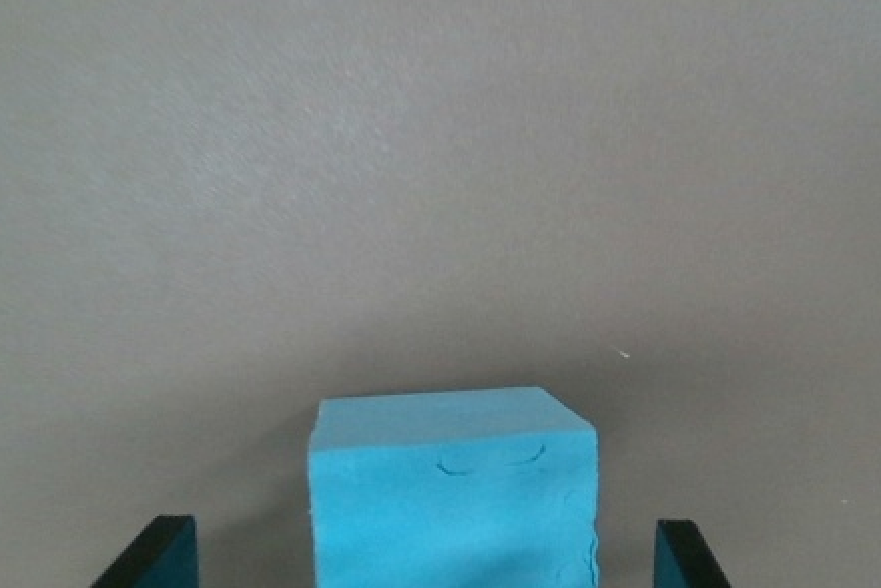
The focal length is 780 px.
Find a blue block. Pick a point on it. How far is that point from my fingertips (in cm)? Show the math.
Where the fingertips would meet: at (429, 537), depth ≈ 16.4 cm
Blue block: at (452, 496), depth ≈ 15.5 cm
Ahead = object depth − fingertip depth = 15.5 − 16.4 = -0.9 cm
Right of the fingertips ≈ 0.5 cm
Down from the fingertips ≈ -1.2 cm
Straight-line distance = √(ahead² + right² + down²) = √((-0.9)² + 0.5² + (-1.2)²) = 1.6 cm
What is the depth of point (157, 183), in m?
0.207
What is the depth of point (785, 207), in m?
0.233
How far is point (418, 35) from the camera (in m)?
0.218
